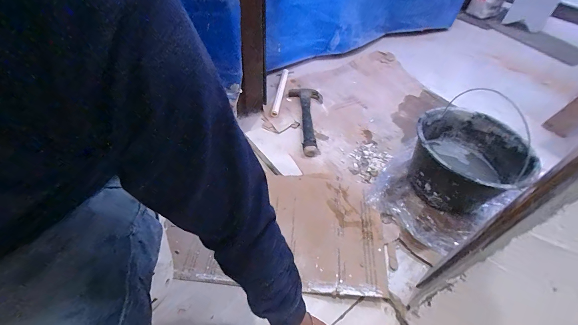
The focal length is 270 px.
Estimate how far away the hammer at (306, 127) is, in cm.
91.5
